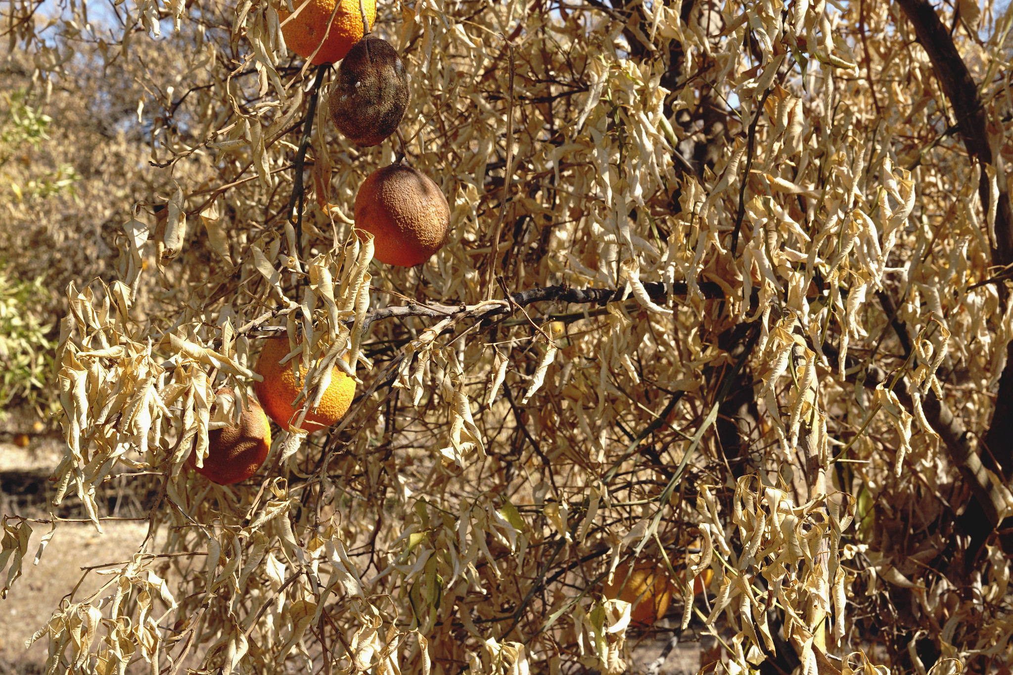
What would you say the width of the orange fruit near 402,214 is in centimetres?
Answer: approximately 7.3 cm
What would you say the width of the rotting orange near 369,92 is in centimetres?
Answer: approximately 5.3 cm
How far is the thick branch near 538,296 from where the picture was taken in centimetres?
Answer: approximately 91.9 cm
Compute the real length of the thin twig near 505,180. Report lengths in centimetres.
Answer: approximately 17.5 cm
